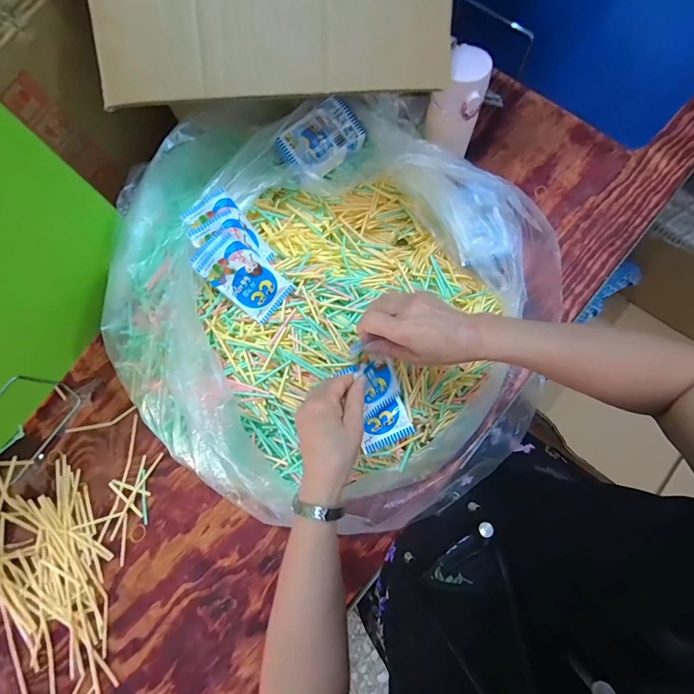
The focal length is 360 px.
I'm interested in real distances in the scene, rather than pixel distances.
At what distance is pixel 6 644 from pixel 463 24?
118.9 centimetres

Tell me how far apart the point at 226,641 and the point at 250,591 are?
0.215 ft

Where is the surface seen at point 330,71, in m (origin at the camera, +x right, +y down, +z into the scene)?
(-0.017, -0.296, 0.381)

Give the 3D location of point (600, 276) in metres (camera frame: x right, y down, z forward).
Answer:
(0.385, -0.107, 0.531)

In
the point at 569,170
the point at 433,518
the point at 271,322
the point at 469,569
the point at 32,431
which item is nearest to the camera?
the point at 469,569

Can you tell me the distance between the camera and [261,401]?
45.6 centimetres

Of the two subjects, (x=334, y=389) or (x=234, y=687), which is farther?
(x=234, y=687)

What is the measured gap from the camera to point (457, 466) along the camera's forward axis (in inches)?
18.85

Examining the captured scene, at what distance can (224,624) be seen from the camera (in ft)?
1.53

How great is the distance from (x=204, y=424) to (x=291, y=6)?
0.46 meters

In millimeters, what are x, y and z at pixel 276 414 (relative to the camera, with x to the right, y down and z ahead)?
(-91, 86, 459)

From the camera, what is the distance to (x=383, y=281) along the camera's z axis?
521 millimetres

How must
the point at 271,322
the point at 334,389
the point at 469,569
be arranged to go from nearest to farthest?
1. the point at 469,569
2. the point at 334,389
3. the point at 271,322

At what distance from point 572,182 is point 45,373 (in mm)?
1073

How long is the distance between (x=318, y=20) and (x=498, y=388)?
0.48 metres

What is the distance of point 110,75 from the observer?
38.8cm

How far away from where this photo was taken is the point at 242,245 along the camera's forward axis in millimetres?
453

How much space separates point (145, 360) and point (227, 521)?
0.799 feet

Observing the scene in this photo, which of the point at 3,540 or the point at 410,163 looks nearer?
the point at 410,163

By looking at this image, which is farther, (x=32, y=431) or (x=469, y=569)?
(x=32, y=431)

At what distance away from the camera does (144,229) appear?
48.6 cm

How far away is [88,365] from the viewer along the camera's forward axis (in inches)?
21.42

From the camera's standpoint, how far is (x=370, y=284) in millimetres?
516
